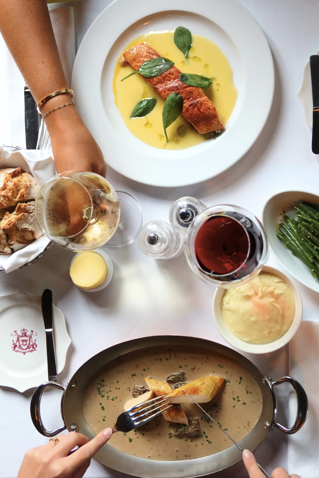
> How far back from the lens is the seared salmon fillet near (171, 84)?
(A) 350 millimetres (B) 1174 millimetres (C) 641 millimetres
C
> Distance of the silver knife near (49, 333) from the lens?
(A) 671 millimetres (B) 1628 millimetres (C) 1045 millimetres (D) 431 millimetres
A
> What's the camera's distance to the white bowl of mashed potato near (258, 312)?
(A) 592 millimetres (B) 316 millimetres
A
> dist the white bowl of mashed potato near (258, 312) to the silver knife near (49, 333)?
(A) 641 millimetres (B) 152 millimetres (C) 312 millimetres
C
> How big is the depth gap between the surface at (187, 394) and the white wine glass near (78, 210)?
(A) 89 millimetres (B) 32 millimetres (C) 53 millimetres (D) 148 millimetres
A
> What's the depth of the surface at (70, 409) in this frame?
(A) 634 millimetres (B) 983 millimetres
A
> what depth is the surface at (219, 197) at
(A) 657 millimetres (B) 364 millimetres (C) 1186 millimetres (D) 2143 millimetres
A
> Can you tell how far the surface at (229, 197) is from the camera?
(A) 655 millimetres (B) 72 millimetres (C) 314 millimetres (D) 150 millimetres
A
